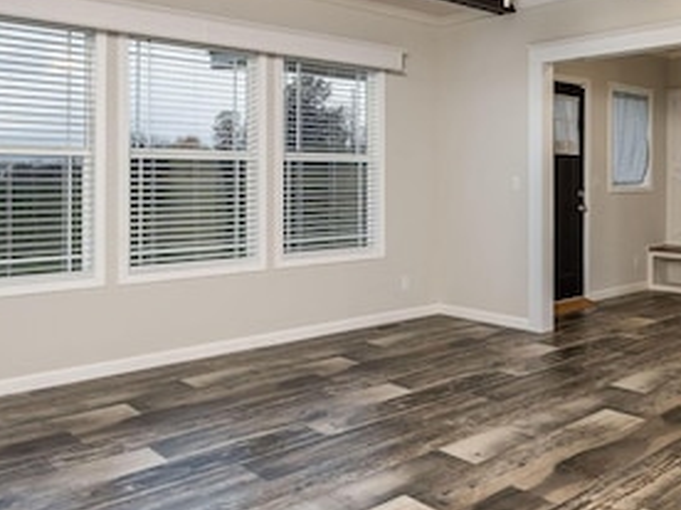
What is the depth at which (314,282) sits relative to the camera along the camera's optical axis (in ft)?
18.8

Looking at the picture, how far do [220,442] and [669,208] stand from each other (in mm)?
5995

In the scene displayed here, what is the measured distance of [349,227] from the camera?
6009mm

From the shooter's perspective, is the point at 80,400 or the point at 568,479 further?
the point at 80,400

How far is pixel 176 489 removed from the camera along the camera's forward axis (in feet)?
10.3

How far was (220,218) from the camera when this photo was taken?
17.4 ft

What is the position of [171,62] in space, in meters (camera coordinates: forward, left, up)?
(4.96, 1.10, 1.30)

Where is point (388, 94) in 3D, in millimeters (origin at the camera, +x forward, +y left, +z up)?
(6008, -416, 1352)

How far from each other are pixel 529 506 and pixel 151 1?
376 cm

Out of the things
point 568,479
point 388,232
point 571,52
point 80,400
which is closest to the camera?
point 568,479

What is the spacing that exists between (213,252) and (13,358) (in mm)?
1355

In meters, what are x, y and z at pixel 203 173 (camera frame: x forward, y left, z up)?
(5.19, 0.92, 0.58)

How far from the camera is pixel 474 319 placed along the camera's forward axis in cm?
618

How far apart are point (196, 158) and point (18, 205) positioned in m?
1.12

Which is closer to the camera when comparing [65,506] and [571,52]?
[65,506]

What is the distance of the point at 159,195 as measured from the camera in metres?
5.01

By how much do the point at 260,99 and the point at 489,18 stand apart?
2053mm

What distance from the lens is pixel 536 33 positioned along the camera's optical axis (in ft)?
17.8

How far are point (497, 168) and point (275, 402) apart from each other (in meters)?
2.81

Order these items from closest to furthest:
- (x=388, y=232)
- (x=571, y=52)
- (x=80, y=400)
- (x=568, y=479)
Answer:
(x=568, y=479) < (x=80, y=400) < (x=571, y=52) < (x=388, y=232)

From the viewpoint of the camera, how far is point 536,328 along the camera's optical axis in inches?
223

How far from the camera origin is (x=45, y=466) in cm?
345

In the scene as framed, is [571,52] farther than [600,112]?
No
